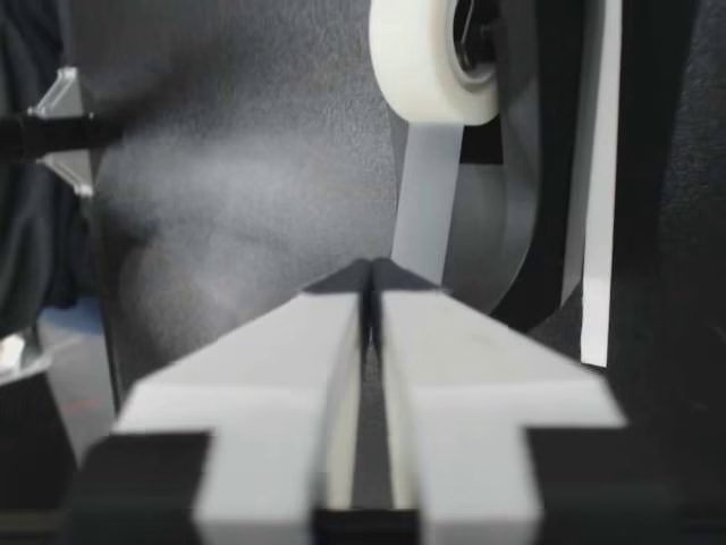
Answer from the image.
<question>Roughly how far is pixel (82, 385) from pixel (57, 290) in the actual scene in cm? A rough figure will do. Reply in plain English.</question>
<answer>roughly 131 centimeters</answer>
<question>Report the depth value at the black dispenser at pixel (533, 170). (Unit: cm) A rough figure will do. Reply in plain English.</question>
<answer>The black dispenser at pixel (533, 170) sits about 20 centimeters away.</answer>
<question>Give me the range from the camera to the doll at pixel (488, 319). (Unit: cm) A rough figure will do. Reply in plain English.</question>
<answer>I don't see the doll anywhere in the frame.</answer>
